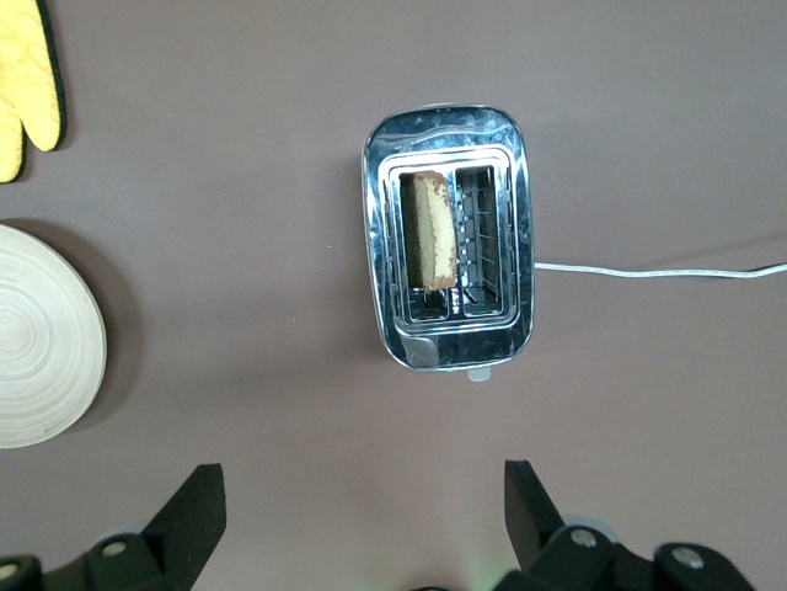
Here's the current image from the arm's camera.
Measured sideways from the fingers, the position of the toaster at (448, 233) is 2.2 inches right.
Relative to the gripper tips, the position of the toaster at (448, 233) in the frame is higher.
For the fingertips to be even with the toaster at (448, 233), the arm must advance 9.8 inches.
